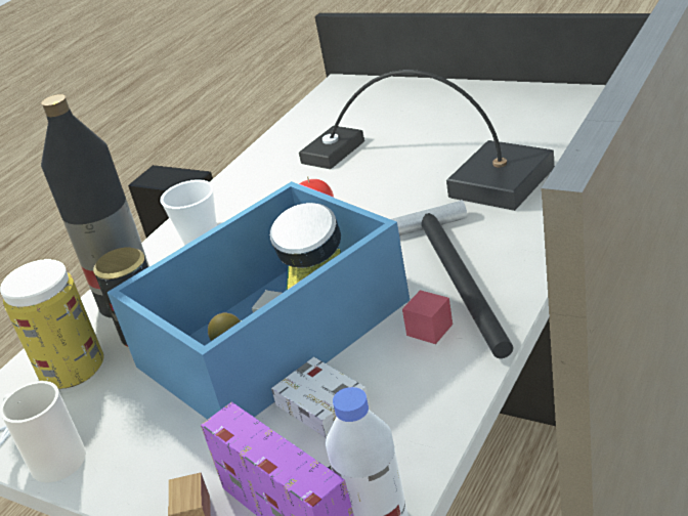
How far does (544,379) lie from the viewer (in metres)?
2.051

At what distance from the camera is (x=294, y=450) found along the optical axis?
85.7 cm

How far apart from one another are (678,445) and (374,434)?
0.950ft

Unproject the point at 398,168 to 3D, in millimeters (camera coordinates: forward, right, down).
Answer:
(1473, 88, -144)

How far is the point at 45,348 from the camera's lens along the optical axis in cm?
110.5

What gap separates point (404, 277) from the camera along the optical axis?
1.157 metres

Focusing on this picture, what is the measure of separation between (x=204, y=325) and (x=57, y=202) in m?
0.247

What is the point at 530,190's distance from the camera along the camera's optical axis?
1335mm

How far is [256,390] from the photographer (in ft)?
3.393

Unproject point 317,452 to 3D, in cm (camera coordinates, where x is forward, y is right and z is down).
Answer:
(98.4, -2.8, 20.9)

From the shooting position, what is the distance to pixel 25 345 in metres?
1.114

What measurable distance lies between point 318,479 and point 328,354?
0.952 ft

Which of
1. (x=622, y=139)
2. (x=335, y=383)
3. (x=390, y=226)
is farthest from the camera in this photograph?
(x=390, y=226)

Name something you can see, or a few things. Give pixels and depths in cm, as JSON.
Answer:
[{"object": "box", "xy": [270, 469], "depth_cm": 84.3}, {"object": "block", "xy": [427, 316], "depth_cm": 107.9}, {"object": "can", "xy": [305, 235], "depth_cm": 111.7}, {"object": "bottle", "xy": [86, 191], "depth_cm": 114.9}]

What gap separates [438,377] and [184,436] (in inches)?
11.71

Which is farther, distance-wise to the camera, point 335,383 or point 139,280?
point 139,280

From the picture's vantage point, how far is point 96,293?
1.244 m

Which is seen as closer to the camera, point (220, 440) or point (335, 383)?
point (220, 440)
